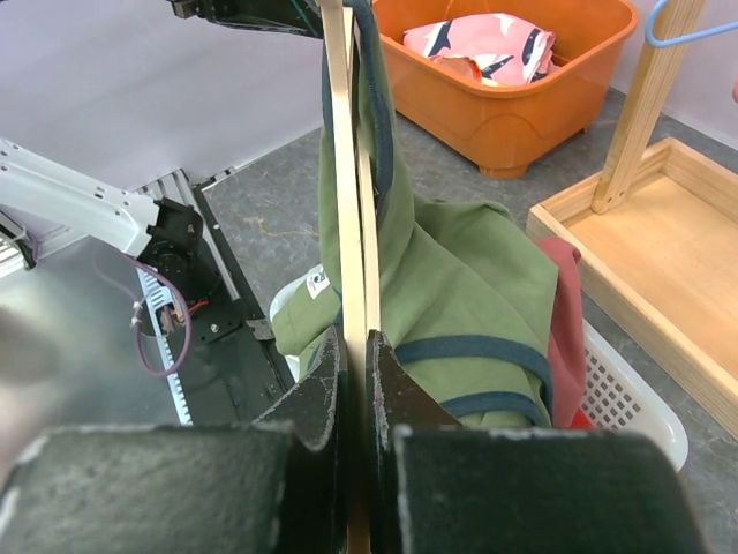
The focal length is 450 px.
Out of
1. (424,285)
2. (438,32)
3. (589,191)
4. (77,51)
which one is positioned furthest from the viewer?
(438,32)

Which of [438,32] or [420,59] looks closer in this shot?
[420,59]

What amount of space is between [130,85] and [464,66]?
529mm

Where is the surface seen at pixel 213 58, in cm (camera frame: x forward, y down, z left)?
(75.8, -37.2, 26.0)

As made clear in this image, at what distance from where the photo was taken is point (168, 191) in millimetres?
831

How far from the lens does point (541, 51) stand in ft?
2.282

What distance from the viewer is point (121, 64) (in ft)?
2.290

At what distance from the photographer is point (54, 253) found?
790 mm

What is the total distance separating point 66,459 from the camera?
0.109 feet

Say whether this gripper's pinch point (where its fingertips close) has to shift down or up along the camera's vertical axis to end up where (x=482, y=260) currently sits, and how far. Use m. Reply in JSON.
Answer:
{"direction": "up", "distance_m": 0.037}

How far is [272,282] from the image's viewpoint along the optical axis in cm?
66.1

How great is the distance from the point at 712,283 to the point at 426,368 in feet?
1.363

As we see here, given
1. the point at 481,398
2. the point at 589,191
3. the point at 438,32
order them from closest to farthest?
the point at 481,398
the point at 589,191
the point at 438,32

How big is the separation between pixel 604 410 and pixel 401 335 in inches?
8.96

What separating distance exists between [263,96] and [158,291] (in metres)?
0.415

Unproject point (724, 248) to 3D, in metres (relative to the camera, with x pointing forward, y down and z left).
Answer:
(0.555, -0.036, -0.445)

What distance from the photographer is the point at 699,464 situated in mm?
433

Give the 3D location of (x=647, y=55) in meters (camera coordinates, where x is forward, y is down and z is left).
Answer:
(0.444, -0.221, -0.279)

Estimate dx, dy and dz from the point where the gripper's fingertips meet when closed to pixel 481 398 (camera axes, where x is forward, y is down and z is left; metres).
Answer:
(0.183, 0.068, -0.086)

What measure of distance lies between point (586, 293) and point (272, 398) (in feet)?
1.341

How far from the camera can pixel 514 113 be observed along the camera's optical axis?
0.583 m

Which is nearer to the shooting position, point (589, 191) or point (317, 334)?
point (317, 334)

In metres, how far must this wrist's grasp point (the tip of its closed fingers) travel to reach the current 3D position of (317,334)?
0.275

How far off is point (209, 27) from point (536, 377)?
72.1cm

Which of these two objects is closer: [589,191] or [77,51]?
[589,191]

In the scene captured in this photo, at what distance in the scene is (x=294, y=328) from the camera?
43.6cm

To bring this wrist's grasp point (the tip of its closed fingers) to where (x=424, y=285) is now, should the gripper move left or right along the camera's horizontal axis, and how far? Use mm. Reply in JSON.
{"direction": "right", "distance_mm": 49}
